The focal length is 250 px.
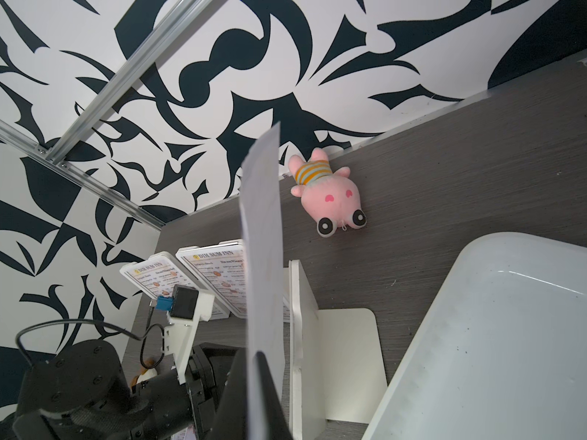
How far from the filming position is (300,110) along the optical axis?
579mm

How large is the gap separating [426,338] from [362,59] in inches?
18.13

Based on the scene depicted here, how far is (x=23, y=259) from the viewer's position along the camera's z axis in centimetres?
56.3

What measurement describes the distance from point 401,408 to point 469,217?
28.5cm

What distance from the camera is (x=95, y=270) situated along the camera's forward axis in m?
0.715

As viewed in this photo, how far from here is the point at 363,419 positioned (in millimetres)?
368

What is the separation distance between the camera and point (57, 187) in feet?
2.184

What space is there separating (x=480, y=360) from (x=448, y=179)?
0.272 metres

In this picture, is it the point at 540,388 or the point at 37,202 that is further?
the point at 37,202

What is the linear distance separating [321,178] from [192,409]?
0.410 m

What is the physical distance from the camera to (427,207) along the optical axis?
0.472 m

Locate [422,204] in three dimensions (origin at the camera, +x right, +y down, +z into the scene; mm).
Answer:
(225, -26, 479)

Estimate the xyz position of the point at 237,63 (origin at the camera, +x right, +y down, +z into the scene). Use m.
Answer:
(-0.118, -0.299, 0.496)

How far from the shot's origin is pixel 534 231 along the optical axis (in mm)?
389

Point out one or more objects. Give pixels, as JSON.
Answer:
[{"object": "sheet", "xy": [263, 248]}]

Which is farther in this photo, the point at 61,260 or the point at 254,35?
the point at 61,260

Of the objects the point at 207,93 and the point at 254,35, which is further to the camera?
the point at 207,93

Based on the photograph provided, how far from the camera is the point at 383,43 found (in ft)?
1.579
